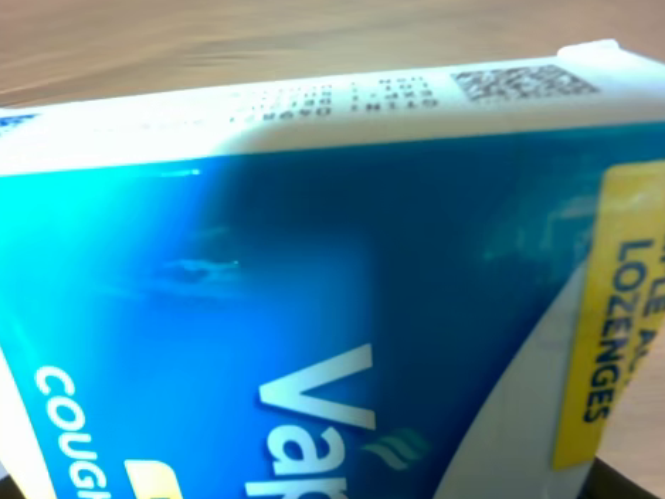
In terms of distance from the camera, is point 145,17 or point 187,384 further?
point 145,17

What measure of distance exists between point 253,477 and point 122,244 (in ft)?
0.116

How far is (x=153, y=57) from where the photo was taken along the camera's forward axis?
380 mm

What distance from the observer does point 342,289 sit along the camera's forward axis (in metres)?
0.048

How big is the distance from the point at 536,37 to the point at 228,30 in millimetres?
241

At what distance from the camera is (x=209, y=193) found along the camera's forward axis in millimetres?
44

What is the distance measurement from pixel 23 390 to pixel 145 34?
0.401 m

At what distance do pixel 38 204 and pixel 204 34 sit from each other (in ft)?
1.255

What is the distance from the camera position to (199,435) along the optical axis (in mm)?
57

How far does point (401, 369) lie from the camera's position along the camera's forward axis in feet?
0.172

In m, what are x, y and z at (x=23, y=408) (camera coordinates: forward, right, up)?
(0.055, -0.039, -0.020)

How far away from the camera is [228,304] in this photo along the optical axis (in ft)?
0.158

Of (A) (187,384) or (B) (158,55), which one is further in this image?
(B) (158,55)

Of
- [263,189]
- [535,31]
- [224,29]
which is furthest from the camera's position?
[224,29]

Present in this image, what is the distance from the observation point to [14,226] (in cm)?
4.5

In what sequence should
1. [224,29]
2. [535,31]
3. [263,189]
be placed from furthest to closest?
1. [224,29]
2. [535,31]
3. [263,189]

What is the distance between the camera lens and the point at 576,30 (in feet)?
1.142

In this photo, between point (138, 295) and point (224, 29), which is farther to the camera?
point (224, 29)

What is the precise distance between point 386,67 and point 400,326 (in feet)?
1.144

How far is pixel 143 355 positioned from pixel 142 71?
0.394m

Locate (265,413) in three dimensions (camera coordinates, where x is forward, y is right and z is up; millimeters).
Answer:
(55, -8, -20)

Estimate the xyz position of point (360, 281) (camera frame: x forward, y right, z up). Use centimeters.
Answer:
(4.7, 0.3, -0.3)

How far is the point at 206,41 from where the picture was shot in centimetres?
37.6
